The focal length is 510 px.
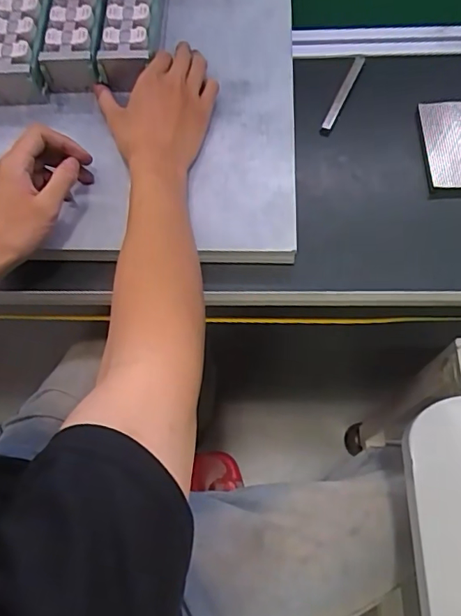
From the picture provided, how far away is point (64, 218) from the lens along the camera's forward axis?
506 millimetres

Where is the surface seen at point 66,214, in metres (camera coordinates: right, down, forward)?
(-0.163, -0.093, 0.507)

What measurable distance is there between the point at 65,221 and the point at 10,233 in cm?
7.8

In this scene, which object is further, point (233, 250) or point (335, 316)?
point (335, 316)

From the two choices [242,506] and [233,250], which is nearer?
[233,250]

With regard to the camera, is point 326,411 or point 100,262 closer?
point 100,262

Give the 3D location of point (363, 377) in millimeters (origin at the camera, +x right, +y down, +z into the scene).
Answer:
(294, 153, 1123)

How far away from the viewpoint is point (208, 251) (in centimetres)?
47.6

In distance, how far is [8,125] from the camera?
0.539 m

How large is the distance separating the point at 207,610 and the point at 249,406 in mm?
691

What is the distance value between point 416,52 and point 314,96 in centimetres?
14.9

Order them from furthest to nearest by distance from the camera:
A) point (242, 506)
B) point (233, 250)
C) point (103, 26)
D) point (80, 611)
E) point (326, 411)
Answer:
point (326, 411), point (242, 506), point (103, 26), point (233, 250), point (80, 611)

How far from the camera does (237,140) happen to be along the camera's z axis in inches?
20.44

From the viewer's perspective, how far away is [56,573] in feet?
0.593

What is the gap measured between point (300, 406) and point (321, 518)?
619mm

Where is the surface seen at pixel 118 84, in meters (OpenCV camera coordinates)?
(-0.119, -0.235, 0.539)

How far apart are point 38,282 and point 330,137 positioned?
0.340 m

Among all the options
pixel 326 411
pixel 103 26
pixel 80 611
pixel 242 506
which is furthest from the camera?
pixel 326 411

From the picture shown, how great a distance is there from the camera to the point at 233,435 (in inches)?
46.93

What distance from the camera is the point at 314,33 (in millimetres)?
600

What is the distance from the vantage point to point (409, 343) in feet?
3.513

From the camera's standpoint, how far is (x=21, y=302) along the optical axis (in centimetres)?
53.6

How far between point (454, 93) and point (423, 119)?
44mm
